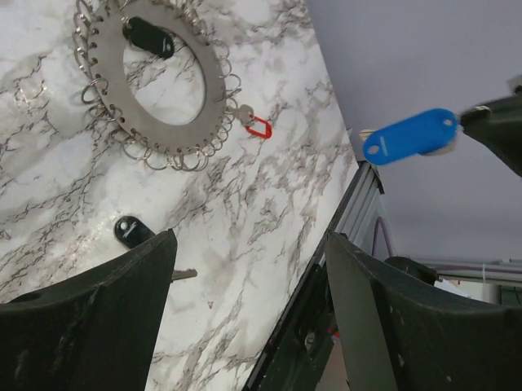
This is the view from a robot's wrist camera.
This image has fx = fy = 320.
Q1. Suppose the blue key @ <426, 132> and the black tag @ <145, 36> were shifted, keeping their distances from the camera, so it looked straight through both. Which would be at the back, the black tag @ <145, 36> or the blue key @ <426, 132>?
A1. The black tag

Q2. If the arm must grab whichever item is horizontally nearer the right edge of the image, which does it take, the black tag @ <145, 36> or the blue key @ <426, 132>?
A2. The blue key

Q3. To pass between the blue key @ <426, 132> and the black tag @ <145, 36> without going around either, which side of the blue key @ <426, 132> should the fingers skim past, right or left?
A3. Left

